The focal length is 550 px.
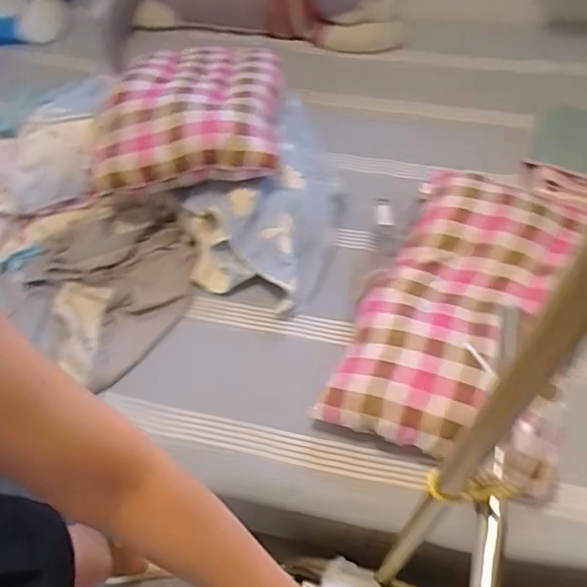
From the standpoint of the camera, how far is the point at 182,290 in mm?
1108

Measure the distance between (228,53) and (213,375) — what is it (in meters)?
0.750

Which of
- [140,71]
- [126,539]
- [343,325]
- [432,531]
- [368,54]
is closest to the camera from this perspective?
[126,539]

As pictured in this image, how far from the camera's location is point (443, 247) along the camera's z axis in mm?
1047

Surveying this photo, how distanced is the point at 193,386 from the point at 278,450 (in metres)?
0.337

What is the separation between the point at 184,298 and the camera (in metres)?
1.088

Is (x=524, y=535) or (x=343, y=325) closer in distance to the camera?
(x=524, y=535)

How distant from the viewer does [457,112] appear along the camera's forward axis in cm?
144.6

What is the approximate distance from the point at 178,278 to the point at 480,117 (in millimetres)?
893

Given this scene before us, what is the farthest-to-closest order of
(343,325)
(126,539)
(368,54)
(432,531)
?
(368,54), (343,325), (432,531), (126,539)

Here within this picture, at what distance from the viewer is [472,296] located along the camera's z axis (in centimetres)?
98.8

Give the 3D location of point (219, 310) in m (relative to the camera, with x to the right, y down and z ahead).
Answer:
(-0.146, 0.034, 1.091)

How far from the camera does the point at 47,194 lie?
1138 mm

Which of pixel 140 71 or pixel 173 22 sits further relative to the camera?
pixel 173 22

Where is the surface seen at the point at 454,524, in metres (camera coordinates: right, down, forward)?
(0.233, 0.334, 0.792)

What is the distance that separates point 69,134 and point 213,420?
2.091 ft

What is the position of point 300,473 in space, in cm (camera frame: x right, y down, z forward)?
(1.2, 30.1, 91.8)

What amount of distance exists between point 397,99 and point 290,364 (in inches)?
31.15

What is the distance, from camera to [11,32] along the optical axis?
1581mm

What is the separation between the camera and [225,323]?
1.093 metres

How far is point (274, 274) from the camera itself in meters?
1.072

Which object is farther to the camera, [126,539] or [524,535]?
[524,535]

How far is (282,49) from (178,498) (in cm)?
140.5
